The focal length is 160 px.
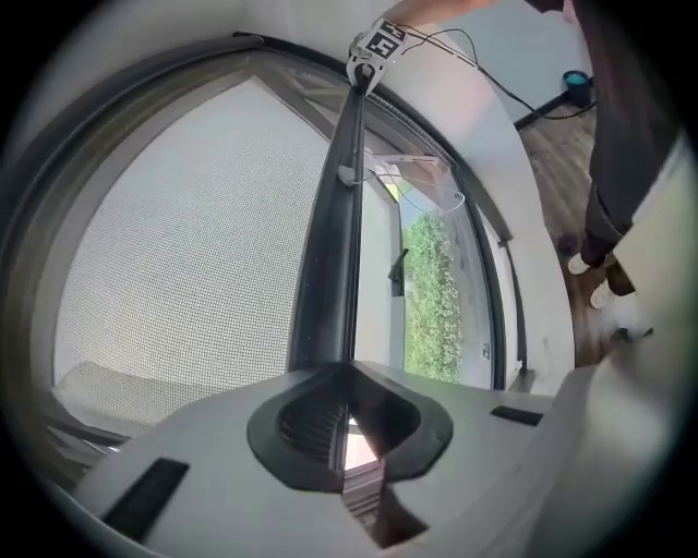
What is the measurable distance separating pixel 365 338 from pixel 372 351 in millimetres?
52

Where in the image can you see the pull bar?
(327,251)

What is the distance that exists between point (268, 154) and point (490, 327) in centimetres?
67.7

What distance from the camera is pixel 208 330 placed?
0.186 metres

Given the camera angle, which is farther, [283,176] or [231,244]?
[283,176]

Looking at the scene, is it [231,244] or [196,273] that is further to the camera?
[231,244]

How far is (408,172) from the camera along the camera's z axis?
0.627m

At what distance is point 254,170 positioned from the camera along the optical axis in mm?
276

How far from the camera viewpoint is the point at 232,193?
0.792ft

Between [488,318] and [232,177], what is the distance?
0.651 m

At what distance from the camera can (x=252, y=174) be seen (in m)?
0.272

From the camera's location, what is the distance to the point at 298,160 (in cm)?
36.6

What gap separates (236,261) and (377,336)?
42.5 centimetres

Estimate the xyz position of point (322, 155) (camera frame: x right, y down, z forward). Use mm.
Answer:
(-83, -380, 437)

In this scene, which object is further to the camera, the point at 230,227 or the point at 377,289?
the point at 377,289

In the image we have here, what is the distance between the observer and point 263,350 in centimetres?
23.8

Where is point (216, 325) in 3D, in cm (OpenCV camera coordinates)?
(-19.2, 6.8, 19.6)

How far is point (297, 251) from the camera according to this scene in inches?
12.79
